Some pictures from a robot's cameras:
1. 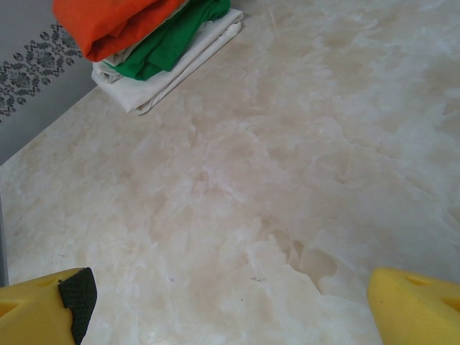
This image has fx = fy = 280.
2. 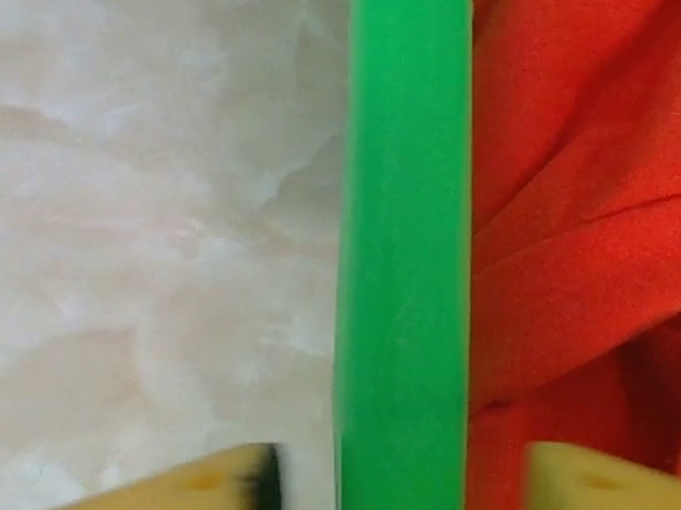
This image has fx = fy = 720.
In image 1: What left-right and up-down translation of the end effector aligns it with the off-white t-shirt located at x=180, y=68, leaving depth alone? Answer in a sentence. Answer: To aim the arm at the off-white t-shirt located at x=180, y=68, jog it 7.4 centimetres left and 3.3 centimetres up.
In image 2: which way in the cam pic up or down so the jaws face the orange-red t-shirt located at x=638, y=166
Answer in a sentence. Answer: In the wrist camera frame, the gripper points at the orange-red t-shirt located at x=638, y=166 by going up.
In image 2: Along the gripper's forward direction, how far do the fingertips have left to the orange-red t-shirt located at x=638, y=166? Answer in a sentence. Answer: Depth-wise, along the approach, the orange-red t-shirt located at x=638, y=166 lies in front of the fingers by 5.1 centimetres.
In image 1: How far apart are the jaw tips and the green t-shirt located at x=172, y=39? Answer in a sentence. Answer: Measured at the fingertips, my distance to the green t-shirt located at x=172, y=39 is 41.8 centimetres.
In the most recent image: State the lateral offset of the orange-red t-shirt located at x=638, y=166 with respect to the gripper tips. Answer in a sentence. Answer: Relative to the jaws, the side-to-side position of the orange-red t-shirt located at x=638, y=166 is 4.3 centimetres right.
